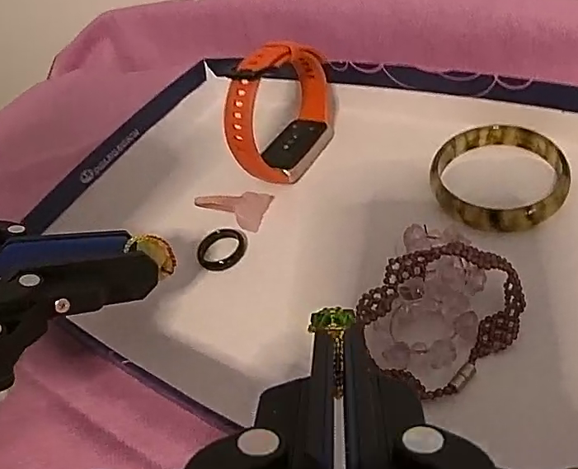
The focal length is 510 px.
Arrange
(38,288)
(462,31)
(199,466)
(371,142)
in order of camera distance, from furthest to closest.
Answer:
1. (462,31)
2. (371,142)
3. (38,288)
4. (199,466)

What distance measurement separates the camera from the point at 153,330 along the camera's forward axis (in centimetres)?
20.4

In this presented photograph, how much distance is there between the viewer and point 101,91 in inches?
16.47

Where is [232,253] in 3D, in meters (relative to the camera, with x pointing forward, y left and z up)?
(0.218, 0.024, -0.008)

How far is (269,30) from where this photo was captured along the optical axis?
1.174 ft

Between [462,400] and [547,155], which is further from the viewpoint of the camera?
[547,155]

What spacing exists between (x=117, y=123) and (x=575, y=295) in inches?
12.69

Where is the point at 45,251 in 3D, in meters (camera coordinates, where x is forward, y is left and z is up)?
(0.172, 0.090, -0.007)

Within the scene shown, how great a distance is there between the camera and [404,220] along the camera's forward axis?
0.679ft

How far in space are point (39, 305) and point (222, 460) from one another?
0.093 metres

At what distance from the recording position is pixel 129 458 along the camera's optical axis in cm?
16.5

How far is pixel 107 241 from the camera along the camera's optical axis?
186 millimetres

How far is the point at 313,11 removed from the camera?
0.330 m

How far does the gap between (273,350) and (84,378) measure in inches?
3.34

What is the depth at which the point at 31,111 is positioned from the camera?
0.443m

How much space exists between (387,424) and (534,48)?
25.2 centimetres

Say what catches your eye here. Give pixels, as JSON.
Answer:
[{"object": "mottled bangle", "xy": [500, 171]}, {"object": "black ring", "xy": [221, 249]}, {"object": "orange watch band", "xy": [281, 119]}]
